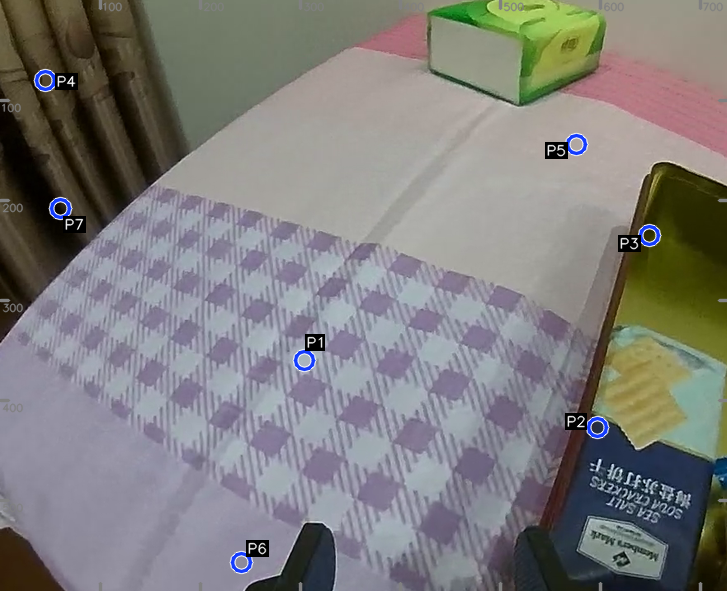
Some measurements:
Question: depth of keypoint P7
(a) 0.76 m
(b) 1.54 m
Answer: a

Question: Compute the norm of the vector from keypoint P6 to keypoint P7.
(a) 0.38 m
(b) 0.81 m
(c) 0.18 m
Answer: b

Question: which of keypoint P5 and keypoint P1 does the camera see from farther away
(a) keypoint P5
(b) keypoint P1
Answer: a

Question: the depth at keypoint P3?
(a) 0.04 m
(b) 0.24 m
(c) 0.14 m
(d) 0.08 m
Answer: b

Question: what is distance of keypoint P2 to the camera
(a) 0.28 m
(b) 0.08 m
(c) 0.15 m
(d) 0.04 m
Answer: c

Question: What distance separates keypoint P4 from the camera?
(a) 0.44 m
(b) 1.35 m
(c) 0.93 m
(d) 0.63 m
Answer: d

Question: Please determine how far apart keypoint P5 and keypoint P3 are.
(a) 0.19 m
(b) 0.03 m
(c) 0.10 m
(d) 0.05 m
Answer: c

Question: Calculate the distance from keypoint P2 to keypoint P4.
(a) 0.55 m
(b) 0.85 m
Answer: b

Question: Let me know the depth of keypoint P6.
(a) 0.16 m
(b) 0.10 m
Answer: a

